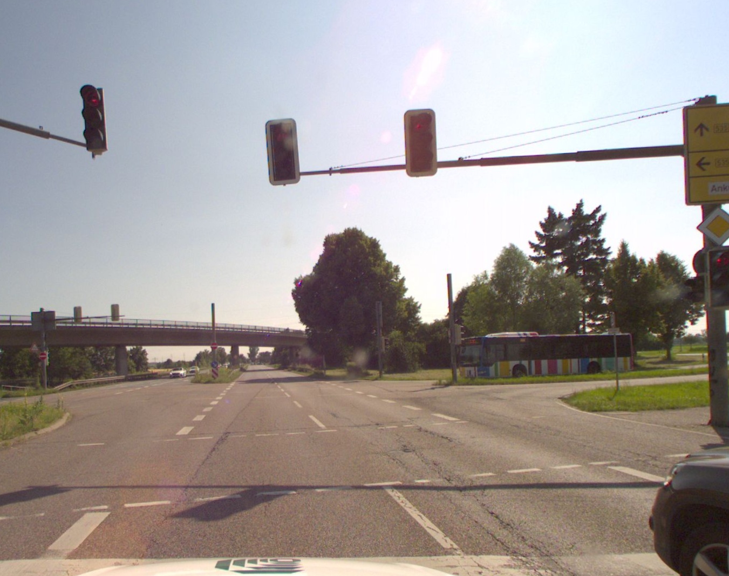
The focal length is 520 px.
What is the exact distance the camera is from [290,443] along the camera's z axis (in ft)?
31.4

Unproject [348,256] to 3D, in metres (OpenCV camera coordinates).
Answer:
(-1.97, -2.97, 52.73)

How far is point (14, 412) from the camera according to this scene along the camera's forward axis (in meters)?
12.4

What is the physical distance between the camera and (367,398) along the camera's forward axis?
21.2 meters

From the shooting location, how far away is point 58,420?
12421 mm

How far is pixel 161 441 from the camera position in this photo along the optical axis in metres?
9.48

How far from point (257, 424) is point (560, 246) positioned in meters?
61.0

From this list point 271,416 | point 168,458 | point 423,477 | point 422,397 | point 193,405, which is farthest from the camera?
point 422,397

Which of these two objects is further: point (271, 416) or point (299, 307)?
point (299, 307)

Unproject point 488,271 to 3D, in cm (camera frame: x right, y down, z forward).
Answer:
(1089, -133, 5290)

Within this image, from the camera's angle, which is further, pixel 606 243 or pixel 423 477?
pixel 606 243

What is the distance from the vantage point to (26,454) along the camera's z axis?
7.79m

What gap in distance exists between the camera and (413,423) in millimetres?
12837

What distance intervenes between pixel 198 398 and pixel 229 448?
14542 millimetres

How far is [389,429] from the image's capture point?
11.6 metres

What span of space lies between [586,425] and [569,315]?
132ft

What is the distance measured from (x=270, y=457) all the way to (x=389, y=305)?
43.5m

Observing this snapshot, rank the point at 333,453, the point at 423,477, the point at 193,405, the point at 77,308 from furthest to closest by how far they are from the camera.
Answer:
the point at 77,308, the point at 193,405, the point at 333,453, the point at 423,477

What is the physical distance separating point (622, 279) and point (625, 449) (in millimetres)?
54875

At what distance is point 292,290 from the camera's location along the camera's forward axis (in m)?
53.6

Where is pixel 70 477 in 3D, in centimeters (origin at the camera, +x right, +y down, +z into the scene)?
(-398, 250, 624)

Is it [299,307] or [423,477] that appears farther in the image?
[299,307]

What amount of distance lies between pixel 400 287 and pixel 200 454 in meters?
45.1
